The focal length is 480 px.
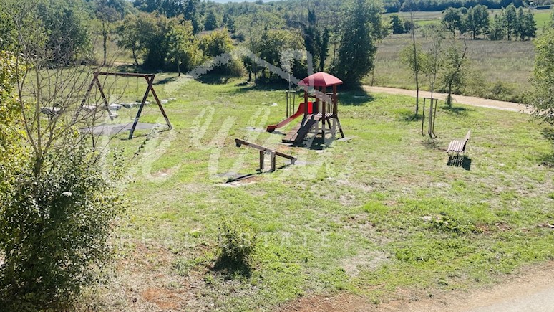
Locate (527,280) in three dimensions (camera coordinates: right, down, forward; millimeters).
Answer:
(4836, 2419, 10082)

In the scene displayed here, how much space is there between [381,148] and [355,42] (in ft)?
64.4

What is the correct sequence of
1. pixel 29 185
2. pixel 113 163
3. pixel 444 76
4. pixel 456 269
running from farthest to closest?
pixel 444 76, pixel 456 269, pixel 113 163, pixel 29 185

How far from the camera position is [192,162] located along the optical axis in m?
17.7

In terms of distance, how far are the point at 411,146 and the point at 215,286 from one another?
13148 mm

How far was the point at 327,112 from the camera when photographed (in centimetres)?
2180

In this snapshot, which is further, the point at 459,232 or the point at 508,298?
the point at 459,232

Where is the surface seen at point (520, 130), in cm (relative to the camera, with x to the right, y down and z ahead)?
(1092, -116, 2332)

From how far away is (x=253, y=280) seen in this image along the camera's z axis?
9283 mm

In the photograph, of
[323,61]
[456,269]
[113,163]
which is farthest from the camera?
[323,61]

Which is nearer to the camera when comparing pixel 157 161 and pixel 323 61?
pixel 157 161

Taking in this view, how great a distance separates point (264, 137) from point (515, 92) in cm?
1943

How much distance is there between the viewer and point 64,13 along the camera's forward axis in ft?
155

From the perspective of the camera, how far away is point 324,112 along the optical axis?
2084 centimetres

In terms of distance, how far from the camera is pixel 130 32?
51.4m

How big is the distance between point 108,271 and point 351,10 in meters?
34.4

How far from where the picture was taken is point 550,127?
23.9m

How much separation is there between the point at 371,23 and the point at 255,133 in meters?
19.5

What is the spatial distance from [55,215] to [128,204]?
132cm

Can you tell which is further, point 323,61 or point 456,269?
point 323,61

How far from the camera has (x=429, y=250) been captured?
11.0 meters

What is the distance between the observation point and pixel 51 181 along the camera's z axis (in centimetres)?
704

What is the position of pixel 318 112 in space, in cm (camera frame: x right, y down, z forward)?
(178, -193, 2150)
